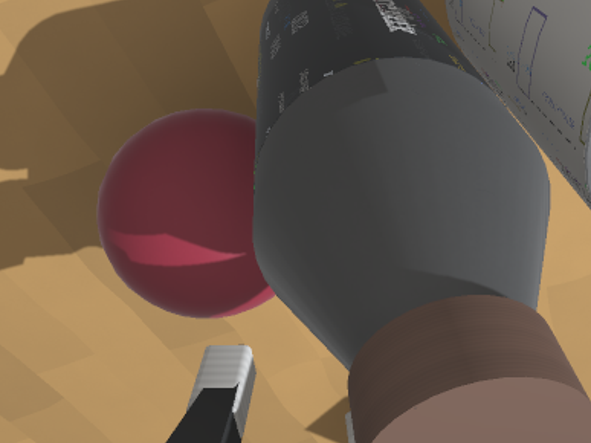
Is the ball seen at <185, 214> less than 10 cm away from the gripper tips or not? yes
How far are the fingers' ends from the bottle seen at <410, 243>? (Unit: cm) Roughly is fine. 5 cm
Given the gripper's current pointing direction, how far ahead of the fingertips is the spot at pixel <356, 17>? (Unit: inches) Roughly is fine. 2 in
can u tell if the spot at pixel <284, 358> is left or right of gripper left
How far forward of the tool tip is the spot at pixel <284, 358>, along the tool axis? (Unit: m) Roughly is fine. 0.10 m
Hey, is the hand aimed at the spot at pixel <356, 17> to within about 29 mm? no
